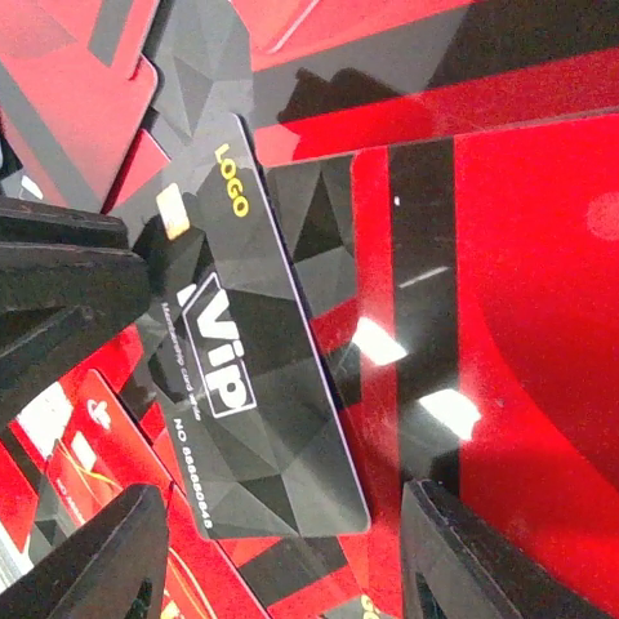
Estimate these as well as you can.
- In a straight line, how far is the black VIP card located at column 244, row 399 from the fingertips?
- About 0.031 m
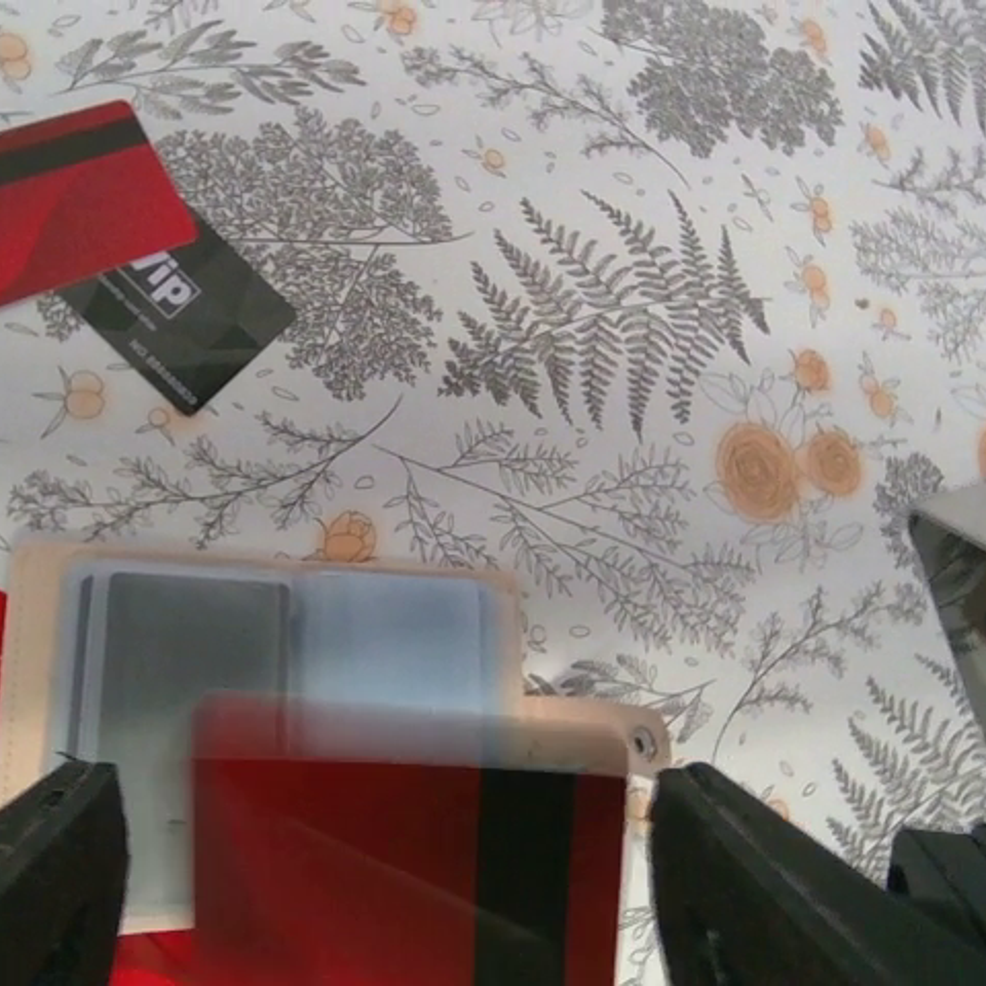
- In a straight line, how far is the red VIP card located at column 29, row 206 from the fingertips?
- About 0.245 m
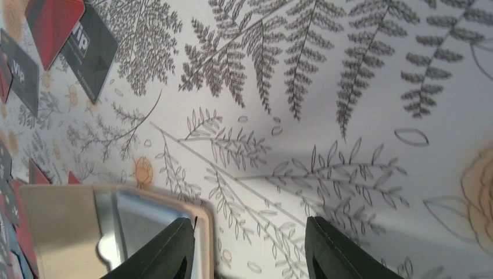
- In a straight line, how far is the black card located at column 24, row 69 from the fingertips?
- About 0.271 m
